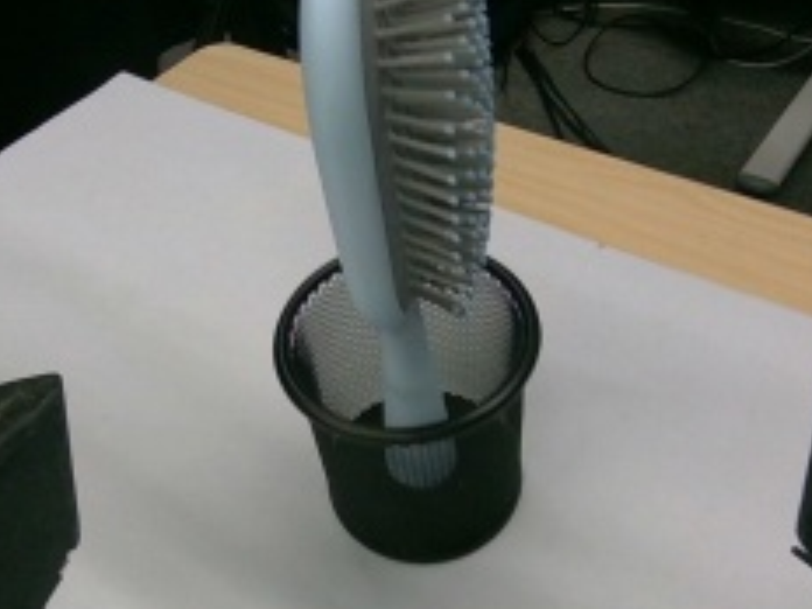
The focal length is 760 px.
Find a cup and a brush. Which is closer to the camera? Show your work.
Cup: at (421, 523), depth ≈ 28.3 cm
Brush: at (397, 47), depth ≈ 16.8 cm
Compare the depths: 16.8 < 28.3
Closer: brush
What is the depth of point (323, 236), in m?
0.442
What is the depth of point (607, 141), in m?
1.500
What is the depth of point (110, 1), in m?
1.254
